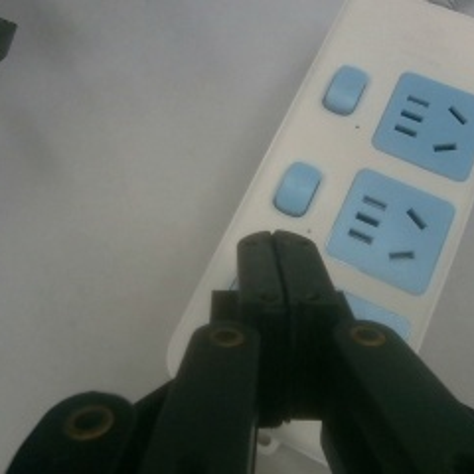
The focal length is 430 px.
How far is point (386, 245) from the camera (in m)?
0.14
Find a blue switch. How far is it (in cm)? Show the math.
Pixel: (299, 186)
Endpoints: (285, 214), (307, 165)
Span in the image = √((307 - 285)² + (214 - 165)²) = 54 px
Real span ≈ 1.8 cm
Distance = focal length × real span / span in the image = 430 × 1.8 / 54 = 14.3 cm
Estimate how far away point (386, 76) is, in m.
0.15
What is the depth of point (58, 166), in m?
0.18
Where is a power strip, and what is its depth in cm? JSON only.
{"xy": [449, 50], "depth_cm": 15.6}
